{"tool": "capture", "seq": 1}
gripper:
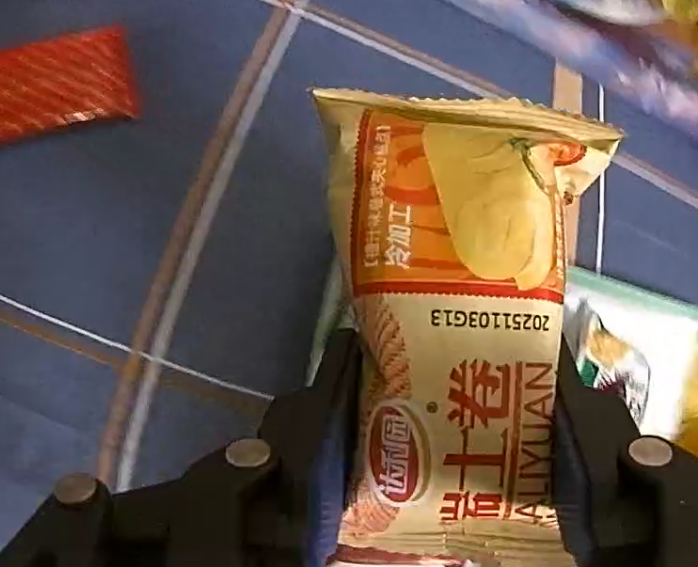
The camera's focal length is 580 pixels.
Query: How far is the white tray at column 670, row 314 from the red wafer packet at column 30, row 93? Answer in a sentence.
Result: The Euclidean distance from the white tray at column 670, row 314 to the red wafer packet at column 30, row 93 measures 40.6 centimeters.
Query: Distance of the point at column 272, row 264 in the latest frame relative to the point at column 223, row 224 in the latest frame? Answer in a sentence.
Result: The distance separating the point at column 223, row 224 in the latest frame and the point at column 272, row 264 in the latest frame is roughly 3.1 centimeters.
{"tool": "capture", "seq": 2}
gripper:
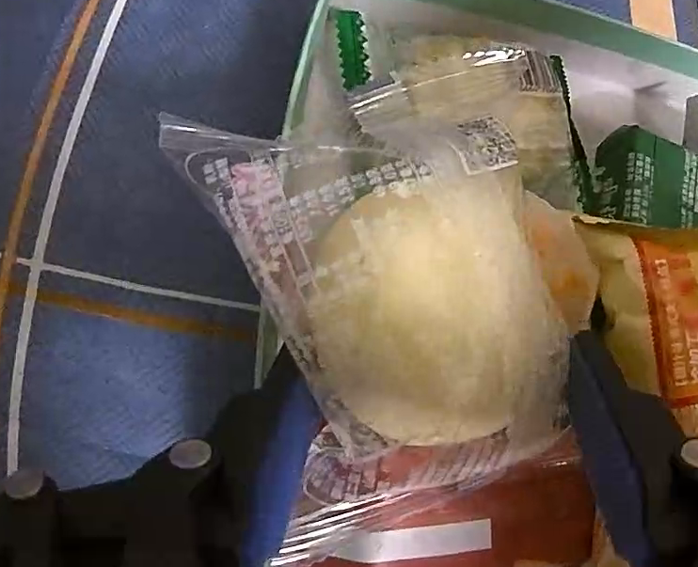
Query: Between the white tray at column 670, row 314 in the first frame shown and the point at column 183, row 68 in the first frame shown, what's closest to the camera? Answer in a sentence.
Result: The nearer to the camera, of the white tray at column 670, row 314 in the first frame shown and the point at column 183, row 68 in the first frame shown, is the point at column 183, row 68 in the first frame shown.
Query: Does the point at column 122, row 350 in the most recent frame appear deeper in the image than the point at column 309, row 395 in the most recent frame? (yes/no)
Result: Yes
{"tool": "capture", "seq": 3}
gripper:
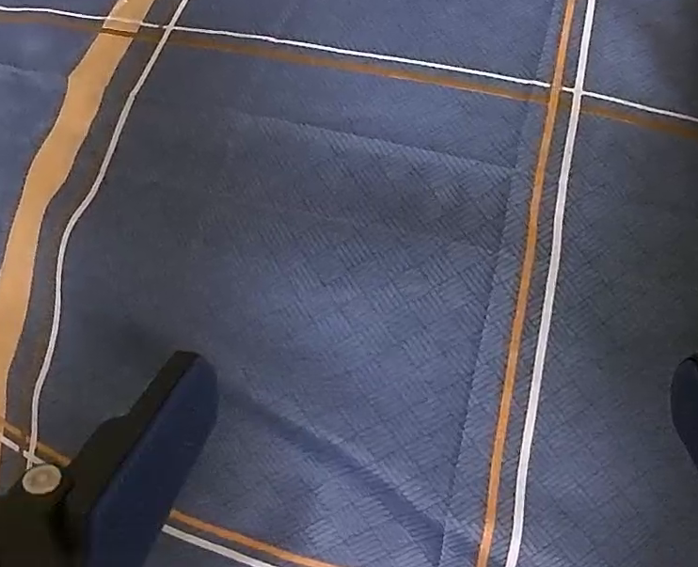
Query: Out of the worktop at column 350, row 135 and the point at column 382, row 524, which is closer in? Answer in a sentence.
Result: Weighing the worktop at column 350, row 135 against the point at column 382, row 524 for camera distance, the nearer is the point at column 382, row 524.
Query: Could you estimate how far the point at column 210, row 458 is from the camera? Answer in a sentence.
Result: The distance from the camera to the point at column 210, row 458 is 21.0 centimeters.
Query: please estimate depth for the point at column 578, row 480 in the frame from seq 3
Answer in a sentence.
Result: The point at column 578, row 480 in the frame from seq 3 sits 18.5 centimeters from the camera.
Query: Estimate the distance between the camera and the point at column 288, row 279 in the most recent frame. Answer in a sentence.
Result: The point at column 288, row 279 in the most recent frame is at a depth of 22.1 centimeters.
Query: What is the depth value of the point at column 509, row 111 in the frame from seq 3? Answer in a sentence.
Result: The depth of the point at column 509, row 111 in the frame from seq 3 is 22.3 centimeters.
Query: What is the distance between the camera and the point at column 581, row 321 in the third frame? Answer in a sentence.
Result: From where the picture was taken, the point at column 581, row 321 in the third frame is about 19.8 centimeters away.
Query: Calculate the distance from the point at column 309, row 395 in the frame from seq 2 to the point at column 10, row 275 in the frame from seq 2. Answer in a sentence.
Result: Going straight from the point at column 309, row 395 in the frame from seq 2 to the point at column 10, row 275 in the frame from seq 2 covers 9.9 centimeters.
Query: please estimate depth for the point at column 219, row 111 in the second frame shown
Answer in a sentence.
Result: The distance from the camera to the point at column 219, row 111 in the second frame shown is 16.3 centimeters.
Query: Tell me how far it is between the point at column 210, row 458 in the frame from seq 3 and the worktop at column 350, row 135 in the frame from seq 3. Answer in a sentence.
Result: The direct distance between the point at column 210, row 458 in the frame from seq 3 and the worktop at column 350, row 135 in the frame from seq 3 works out to 14.0 centimeters.
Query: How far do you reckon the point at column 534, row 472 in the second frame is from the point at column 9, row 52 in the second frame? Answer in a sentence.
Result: In the real scene, the point at column 534, row 472 in the second frame and the point at column 9, row 52 in the second frame are separated by 19.6 centimeters, point to point.
